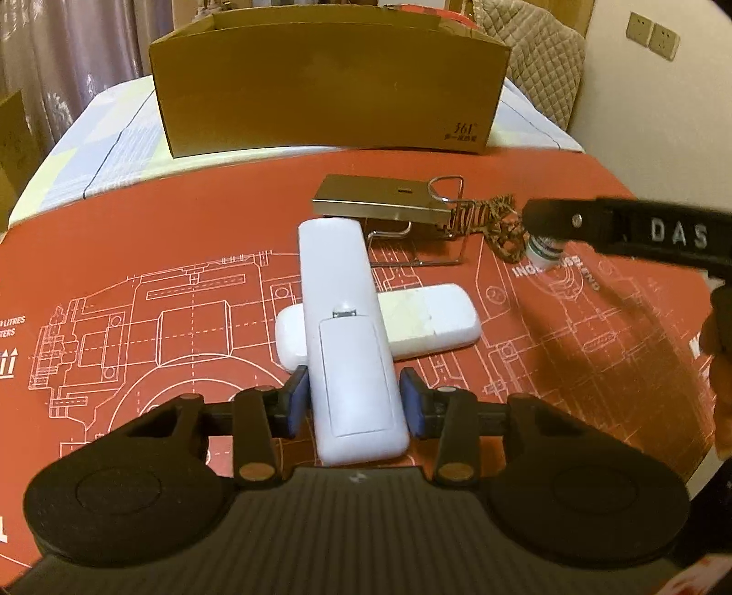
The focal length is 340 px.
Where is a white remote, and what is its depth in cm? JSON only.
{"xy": [359, 422], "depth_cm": 12.7}
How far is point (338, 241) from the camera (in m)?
0.188
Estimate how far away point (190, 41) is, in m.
0.205
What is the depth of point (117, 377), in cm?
15.7
